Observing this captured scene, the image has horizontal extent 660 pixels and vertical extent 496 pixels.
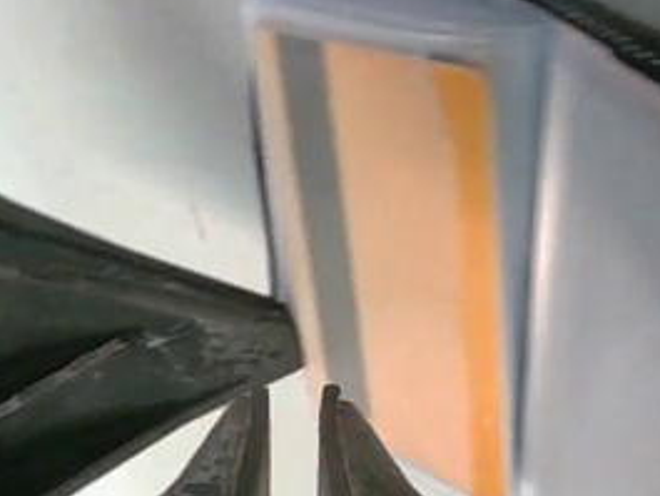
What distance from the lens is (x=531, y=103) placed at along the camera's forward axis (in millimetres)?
164

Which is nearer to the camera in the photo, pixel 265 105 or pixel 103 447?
pixel 265 105

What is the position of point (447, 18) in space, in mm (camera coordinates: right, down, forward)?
(18, -36, 170)

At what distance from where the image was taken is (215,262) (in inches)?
11.22

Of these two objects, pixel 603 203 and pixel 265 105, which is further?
pixel 265 105

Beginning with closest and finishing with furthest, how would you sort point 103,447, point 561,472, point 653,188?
point 653,188 < point 561,472 < point 103,447

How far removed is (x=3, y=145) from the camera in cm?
36.8

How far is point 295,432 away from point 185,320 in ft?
0.247

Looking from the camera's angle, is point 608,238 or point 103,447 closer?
point 608,238

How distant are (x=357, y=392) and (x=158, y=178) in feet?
0.341

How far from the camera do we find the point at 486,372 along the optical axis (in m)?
0.187

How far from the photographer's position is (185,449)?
1.121ft

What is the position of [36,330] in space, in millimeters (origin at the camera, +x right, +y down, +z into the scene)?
(-58, 16, 212)

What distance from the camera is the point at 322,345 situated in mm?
220

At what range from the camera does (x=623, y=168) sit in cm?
16.2

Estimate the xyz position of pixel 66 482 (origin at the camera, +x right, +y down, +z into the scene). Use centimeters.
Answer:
(-5.5, 4.9, 22.1)

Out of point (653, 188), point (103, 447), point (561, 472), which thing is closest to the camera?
point (653, 188)

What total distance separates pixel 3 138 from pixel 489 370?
0.234m

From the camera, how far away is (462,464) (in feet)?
0.661

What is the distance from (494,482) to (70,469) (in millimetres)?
88

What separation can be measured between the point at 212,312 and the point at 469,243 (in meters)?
0.066

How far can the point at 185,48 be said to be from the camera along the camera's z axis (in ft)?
0.858
